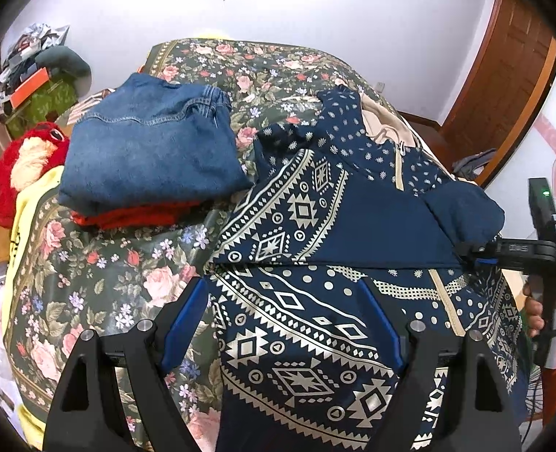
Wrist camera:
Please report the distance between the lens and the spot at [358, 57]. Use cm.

114cm

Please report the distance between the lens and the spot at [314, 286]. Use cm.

19cm

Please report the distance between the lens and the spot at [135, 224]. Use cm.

25cm

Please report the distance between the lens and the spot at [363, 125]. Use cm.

34cm

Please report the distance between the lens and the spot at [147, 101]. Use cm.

26cm

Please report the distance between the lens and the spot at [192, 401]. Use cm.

15cm

